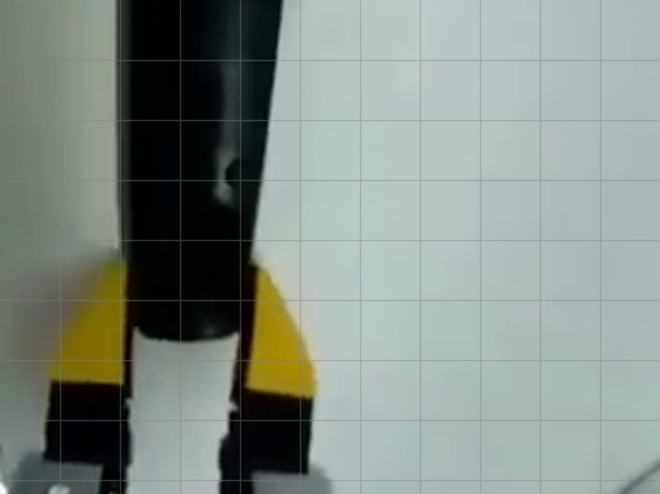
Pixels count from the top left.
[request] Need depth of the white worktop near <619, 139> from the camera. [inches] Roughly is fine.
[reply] 7 inches
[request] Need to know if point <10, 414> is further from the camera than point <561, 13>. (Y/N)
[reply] Y
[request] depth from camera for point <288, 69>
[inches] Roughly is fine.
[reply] 5 inches
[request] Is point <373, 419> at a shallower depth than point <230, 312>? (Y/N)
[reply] N
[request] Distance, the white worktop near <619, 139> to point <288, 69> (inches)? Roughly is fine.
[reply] 5 inches
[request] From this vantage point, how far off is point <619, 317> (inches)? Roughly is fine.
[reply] 10 inches
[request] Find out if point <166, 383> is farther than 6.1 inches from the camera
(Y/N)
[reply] Y
